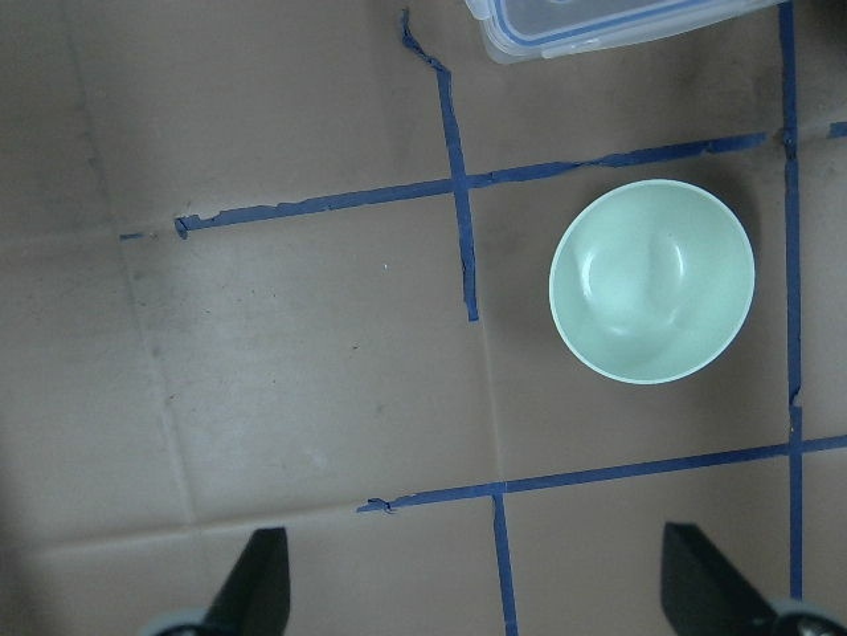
Report the pale mint-green bowl at (654, 270)'s offset above or below the gripper's aim line in the gripper frame. In centimetres, please. Answer: 6.5 up
Please report the left/right offset of the pale mint-green bowl at (654, 270) from the gripper. In centimetres, please. Answer: 15.5 to the right
Measured only along the gripper's pointing direction, how far away from the fingertips is the pale mint-green bowl at (654, 270)? In centimetres, please. Digits only. Answer: 29.8
